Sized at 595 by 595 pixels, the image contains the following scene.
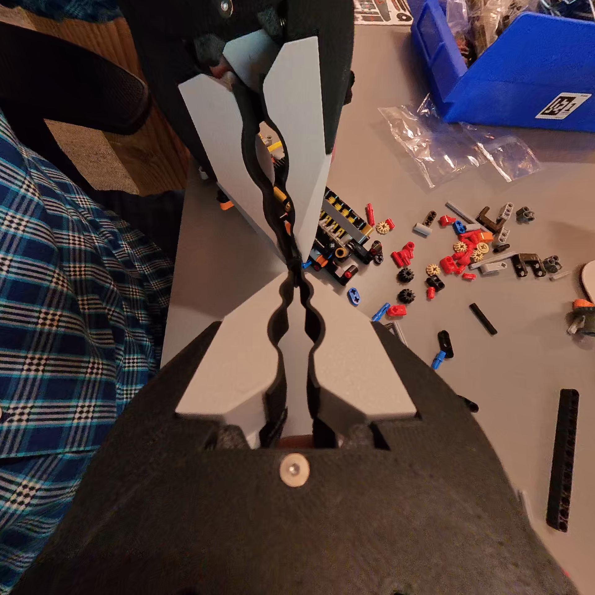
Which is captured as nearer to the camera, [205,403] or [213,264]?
[205,403]

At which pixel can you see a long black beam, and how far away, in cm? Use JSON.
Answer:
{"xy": [563, 460], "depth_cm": 18.5}

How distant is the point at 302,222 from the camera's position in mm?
138

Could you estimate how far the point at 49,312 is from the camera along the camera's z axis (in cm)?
11.6

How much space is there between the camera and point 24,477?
0.102 metres

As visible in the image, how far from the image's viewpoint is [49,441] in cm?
10.6

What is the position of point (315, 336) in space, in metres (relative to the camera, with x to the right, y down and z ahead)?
(0.008, 0.017, 0.107)

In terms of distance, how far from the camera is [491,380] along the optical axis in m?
0.208

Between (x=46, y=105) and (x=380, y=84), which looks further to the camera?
(x=380, y=84)

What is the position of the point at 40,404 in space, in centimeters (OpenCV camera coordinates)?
(-11.0, 4.6, 10.7)

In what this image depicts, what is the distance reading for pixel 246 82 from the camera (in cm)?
12.2

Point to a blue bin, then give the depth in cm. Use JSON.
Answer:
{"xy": [514, 73], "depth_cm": 25.4}

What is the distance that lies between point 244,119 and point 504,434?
0.908ft

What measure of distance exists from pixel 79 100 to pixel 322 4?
0.889 ft

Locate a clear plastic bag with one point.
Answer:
(450, 145)

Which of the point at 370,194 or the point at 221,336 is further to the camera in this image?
the point at 370,194

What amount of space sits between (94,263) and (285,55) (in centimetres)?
14.8

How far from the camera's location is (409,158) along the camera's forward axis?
0.924 feet

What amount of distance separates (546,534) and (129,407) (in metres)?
0.281

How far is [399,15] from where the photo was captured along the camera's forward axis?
376 mm
